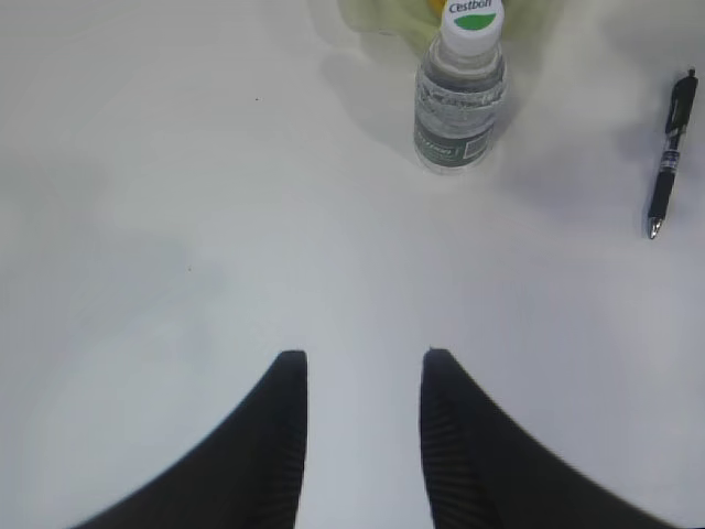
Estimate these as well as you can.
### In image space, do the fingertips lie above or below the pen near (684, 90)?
Below.

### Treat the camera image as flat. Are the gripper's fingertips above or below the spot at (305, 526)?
Above.

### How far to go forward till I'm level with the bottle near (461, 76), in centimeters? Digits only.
23.0

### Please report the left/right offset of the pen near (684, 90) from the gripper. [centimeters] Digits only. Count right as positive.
+25.8

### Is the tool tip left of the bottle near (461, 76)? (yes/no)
Yes.

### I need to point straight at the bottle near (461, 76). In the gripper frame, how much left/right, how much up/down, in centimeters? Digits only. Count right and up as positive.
+5.9, +5.2

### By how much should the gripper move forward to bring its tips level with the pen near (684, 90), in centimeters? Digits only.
34.9

